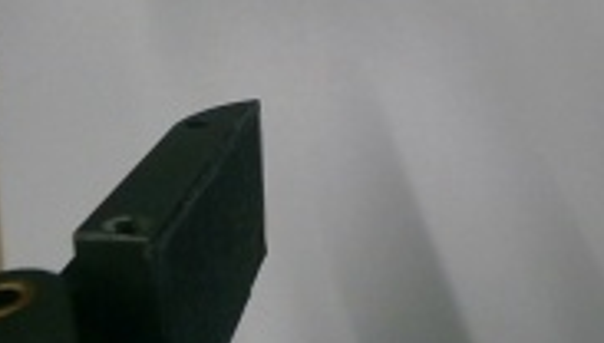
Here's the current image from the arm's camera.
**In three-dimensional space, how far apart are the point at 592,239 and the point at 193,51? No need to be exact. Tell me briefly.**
It comes to 10 cm.

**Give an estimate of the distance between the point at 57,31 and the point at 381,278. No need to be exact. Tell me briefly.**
That's roughly 11 cm.

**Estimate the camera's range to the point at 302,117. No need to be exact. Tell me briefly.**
About 16 cm.

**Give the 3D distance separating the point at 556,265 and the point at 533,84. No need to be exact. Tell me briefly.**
Best guess: 4 cm.

